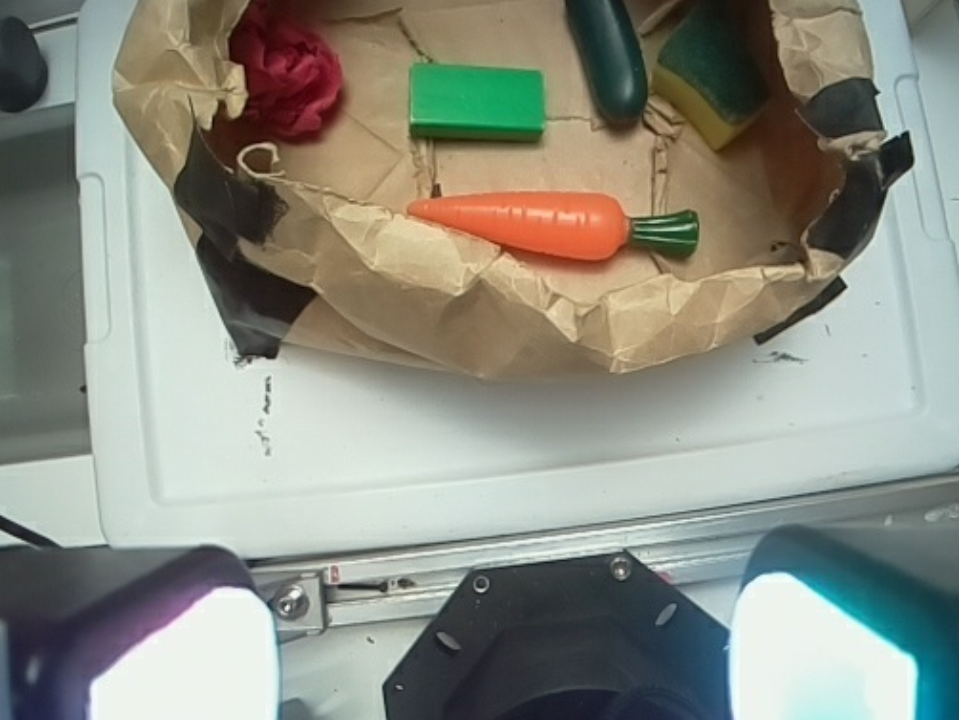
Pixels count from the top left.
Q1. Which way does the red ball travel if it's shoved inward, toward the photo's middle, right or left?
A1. right

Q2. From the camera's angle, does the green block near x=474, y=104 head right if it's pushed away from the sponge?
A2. no

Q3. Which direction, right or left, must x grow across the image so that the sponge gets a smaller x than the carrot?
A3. left

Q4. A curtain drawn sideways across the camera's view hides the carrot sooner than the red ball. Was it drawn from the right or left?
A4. right

